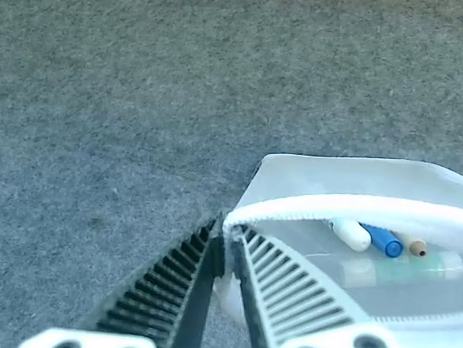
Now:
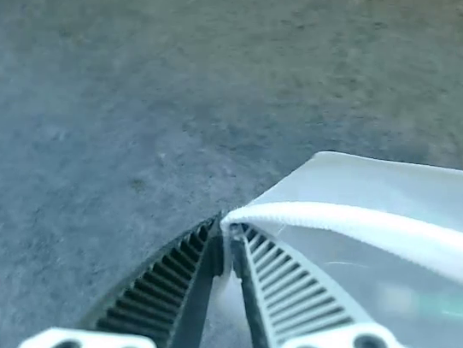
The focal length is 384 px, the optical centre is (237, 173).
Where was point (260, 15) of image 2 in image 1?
[183, 36]
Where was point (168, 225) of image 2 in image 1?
[134, 255]
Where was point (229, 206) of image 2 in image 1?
[189, 223]
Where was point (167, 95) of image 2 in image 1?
[109, 130]
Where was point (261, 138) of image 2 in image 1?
[207, 152]
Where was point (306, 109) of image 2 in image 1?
[244, 114]
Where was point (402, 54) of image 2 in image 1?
[323, 43]
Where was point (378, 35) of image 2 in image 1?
[297, 31]
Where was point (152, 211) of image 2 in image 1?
[115, 246]
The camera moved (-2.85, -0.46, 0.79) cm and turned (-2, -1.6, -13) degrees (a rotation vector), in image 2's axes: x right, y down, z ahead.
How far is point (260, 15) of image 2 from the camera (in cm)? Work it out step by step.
Match in image 1: (183, 36)
Lens distortion: small
With the camera's turn undone = (183, 36) rotated by (2, 1.6, 13) degrees = (227, 14)
Parallax in x = 227 - 260 = -33 px
Pixels from centre = 227 - 237 = -10 px
Depth = (focal length · move right - pixels from centre · move ahead) / parallax = (384 · (-2.85) - (-10) · 0.79) / (-33) = (-1094.4 - (-7.9)) / (-33) = -1086.5 / (-33) = 32.9 cm
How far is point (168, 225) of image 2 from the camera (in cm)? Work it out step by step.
Match in image 1: (134, 255)
Lens distortion: small
With the camera's turn undone = (134, 255) rotated by (2, 1.6, 13) degrees = (132, 217)
Parallax in x = 132 - 168 = -36 px
Pixels from centre = 132 - 237 = -105 px
Depth = (focal length · move right - pixels from centre · move ahead) / parallax = (384 · (-2.85) - (-105) · 0.79) / (-36) = (-1094.4 - (-82.95)) / (-36) = -1011.45 / (-36) = 28.1 cm
